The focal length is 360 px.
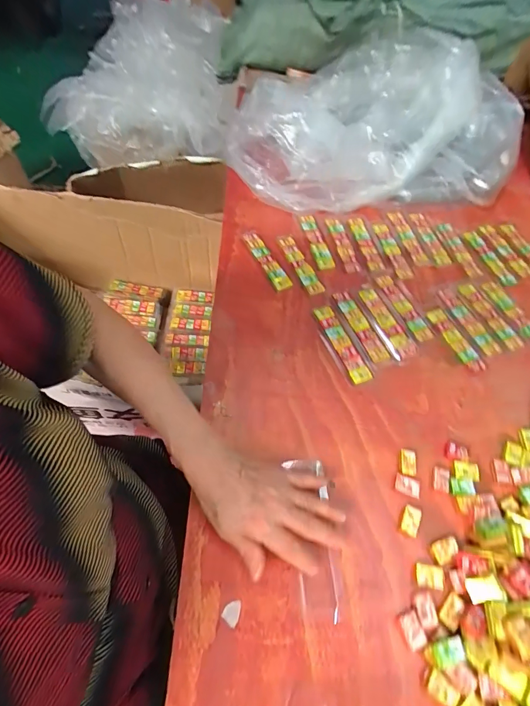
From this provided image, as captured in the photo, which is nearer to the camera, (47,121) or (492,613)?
(492,613)

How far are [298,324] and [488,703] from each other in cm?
40.6

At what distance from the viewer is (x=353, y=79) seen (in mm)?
607

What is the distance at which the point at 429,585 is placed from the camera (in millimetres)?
334

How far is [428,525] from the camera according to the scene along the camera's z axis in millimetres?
362

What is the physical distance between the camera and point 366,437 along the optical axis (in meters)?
0.414

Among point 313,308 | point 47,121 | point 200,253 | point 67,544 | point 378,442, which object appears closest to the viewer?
point 67,544

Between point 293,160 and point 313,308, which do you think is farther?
point 293,160

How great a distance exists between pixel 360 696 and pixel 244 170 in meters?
0.685

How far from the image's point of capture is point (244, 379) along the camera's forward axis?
44.0 centimetres

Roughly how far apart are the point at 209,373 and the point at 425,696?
0.360 metres

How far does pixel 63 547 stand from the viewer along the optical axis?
0.256m

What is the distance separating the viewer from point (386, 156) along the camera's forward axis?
59.4 centimetres

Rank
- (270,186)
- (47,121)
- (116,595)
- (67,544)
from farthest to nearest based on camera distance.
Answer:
(47,121), (270,186), (116,595), (67,544)

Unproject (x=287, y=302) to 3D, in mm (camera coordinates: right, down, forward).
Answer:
(32, -71, 508)

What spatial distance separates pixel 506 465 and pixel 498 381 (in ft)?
0.374

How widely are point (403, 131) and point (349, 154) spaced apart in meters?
0.102

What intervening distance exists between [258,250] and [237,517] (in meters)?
0.380

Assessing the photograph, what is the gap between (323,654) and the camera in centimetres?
30.8

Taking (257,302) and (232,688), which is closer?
(232,688)

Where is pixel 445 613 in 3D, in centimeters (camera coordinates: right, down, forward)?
(16.4, 23.6, 32.4)

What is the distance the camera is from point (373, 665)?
307 millimetres

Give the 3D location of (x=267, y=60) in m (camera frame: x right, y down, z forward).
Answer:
(0.005, -0.692, 0.845)
